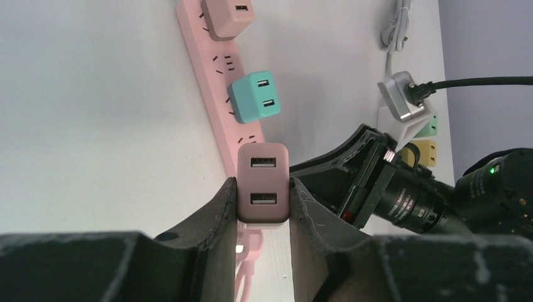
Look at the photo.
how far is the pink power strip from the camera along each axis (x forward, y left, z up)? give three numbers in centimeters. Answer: 26.6, 5.1, 9.4
